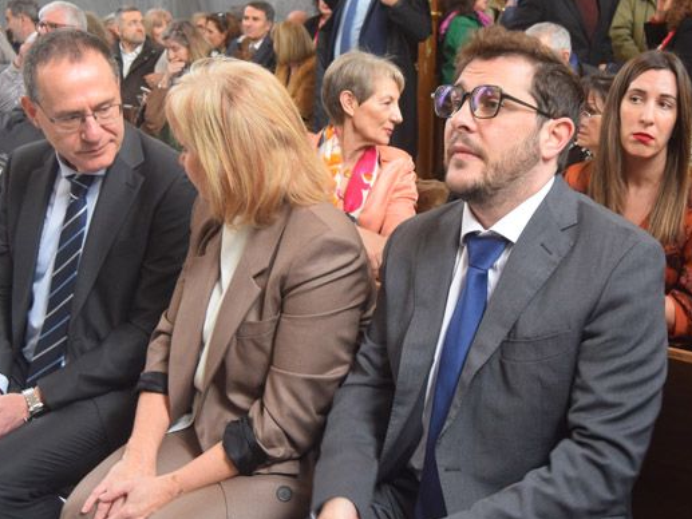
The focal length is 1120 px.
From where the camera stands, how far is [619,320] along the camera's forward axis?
6.30 ft

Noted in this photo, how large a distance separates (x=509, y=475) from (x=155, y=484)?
75 cm

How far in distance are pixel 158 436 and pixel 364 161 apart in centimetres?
168

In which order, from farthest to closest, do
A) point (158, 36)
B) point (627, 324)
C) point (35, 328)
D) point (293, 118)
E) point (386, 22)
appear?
point (158, 36), point (386, 22), point (35, 328), point (293, 118), point (627, 324)

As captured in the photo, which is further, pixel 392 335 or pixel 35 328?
pixel 35 328

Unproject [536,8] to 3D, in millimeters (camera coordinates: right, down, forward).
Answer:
(1062, -1402, 6152)

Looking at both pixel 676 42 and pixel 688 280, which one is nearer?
pixel 688 280

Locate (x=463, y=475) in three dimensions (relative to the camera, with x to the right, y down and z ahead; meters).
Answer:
(0.21, 0.38, 2.00)

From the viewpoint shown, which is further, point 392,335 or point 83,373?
point 83,373

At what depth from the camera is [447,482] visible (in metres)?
2.00

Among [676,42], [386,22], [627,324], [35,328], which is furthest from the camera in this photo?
[386,22]

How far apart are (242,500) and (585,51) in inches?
180

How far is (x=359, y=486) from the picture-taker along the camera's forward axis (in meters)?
2.05

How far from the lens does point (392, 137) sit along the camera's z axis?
7237mm

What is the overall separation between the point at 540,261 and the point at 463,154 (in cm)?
25

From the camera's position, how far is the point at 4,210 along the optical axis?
2982mm

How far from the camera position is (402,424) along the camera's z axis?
6.82ft

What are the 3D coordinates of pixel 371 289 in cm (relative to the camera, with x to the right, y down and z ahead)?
(6, 6, 242)

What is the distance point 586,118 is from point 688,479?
196 cm

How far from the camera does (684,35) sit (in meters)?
5.38

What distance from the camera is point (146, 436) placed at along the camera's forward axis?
2497mm

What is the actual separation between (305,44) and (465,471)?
4753mm

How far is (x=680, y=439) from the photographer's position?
222cm
